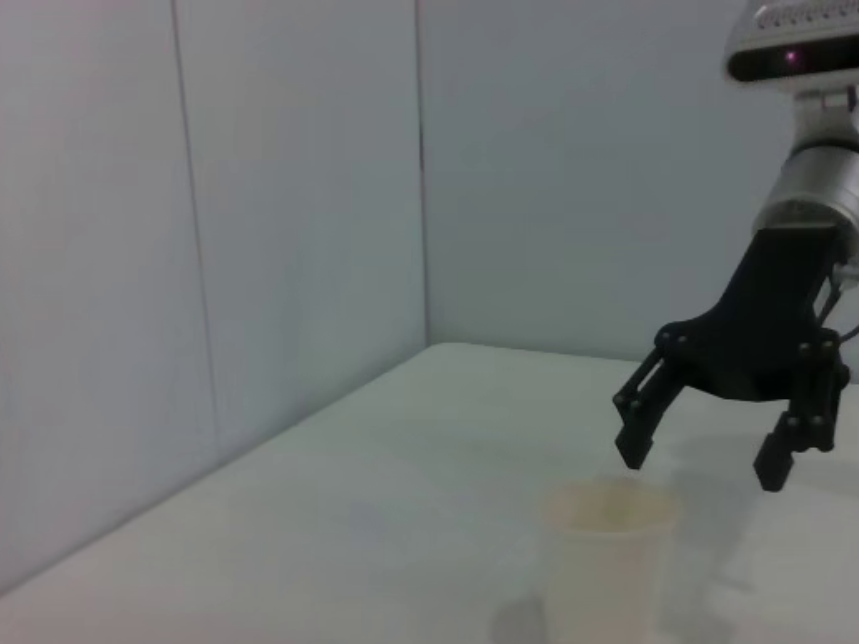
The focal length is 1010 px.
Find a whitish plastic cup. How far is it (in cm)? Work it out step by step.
Pixel: (600, 594)
Edges: (541, 558), (656, 587)
Apparent size = √((656 − 541)² + (587 − 558)²) = 119 px
True size ≈ 5.5 cm
Distance from the camera = focal length × true size ÷ apparent size = 1010 × 5.5 ÷ 119 = 46.7 cm
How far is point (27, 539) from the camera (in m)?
0.606
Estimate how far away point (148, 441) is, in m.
0.696
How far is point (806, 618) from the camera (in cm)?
55.1
